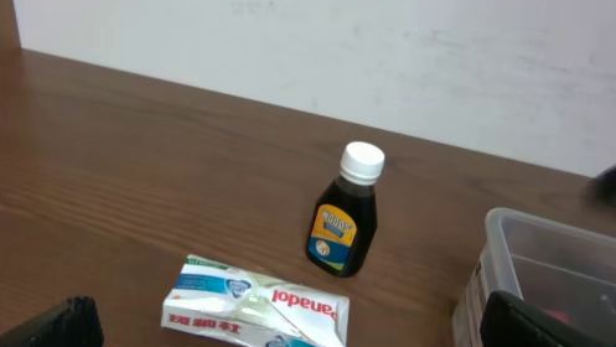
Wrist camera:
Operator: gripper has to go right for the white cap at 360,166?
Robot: Yes
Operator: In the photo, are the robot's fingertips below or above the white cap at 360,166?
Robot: Below
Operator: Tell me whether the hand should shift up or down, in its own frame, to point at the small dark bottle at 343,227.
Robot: down
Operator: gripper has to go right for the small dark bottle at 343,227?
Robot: Yes
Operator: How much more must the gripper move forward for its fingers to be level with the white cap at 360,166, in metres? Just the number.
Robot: 0.192
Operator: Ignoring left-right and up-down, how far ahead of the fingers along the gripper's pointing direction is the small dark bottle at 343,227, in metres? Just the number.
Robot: 0.193
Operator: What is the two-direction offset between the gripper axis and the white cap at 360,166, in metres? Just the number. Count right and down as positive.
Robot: [0.056, 0.052]
